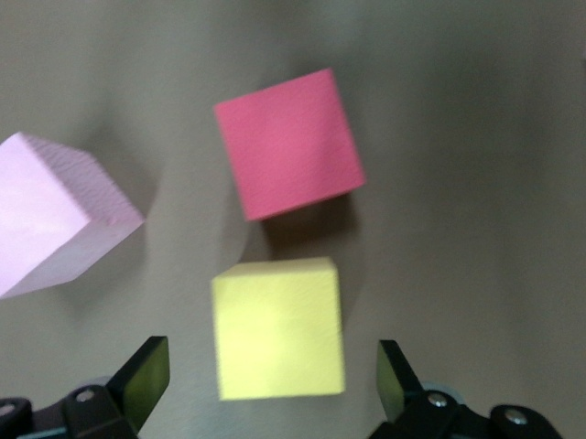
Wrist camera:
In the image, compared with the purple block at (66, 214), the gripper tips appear lower.
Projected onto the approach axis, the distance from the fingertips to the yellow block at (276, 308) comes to 0.7 cm.
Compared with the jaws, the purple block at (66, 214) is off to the left.
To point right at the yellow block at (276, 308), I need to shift 0.1 cm to the right and 2.1 cm up.
